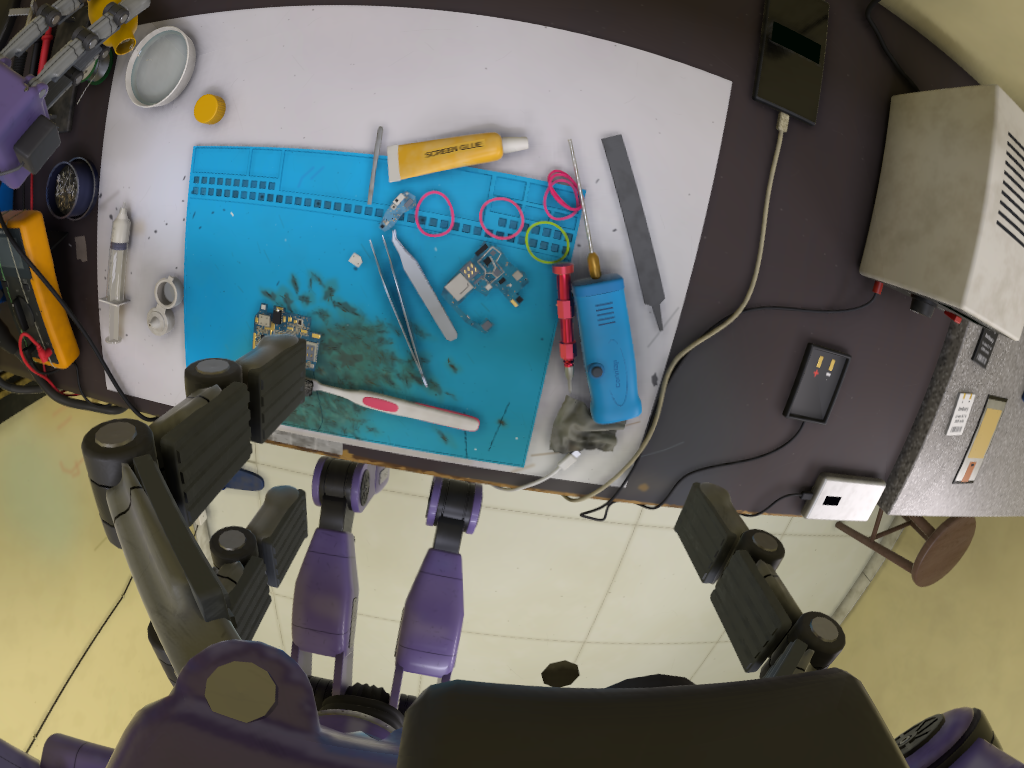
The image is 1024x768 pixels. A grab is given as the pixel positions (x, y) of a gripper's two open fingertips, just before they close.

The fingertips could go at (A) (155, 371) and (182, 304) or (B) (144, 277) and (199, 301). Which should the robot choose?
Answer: B

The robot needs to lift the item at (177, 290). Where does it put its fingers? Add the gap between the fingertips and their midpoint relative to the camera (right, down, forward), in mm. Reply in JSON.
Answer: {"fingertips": [[147, 334], [183, 271]], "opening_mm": 86, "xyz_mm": [-341, -78, 380]}

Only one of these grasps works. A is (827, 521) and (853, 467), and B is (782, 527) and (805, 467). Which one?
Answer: A

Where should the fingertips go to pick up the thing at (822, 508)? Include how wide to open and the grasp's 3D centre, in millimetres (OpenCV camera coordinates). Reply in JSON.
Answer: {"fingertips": [[824, 522], [852, 466]], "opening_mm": 82, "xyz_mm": [406, 138, 490]}

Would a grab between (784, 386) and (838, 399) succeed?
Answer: Yes

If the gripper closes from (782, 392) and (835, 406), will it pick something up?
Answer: Yes

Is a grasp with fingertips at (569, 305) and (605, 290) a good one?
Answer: No

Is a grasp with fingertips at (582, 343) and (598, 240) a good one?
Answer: No

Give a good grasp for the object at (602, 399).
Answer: [[540, 303], [628, 271]]

